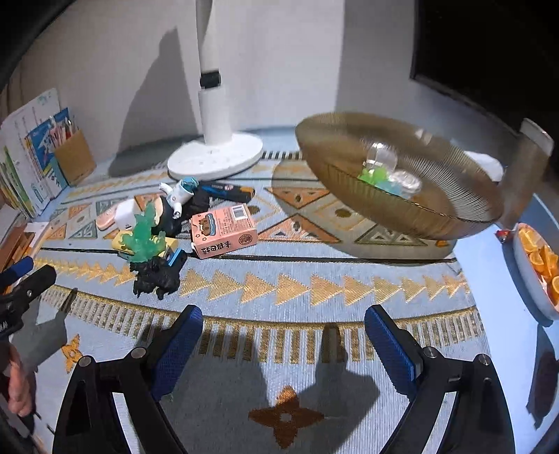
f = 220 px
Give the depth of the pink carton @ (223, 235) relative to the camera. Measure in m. Maybe 0.177 m.
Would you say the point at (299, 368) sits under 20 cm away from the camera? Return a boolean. True
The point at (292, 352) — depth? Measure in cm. I'd estimate 13.3 cm.
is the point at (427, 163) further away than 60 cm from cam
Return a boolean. False
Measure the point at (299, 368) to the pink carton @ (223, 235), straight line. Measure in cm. It comes to 11.9 cm.
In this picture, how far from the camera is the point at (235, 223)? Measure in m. It's 0.187 m away.
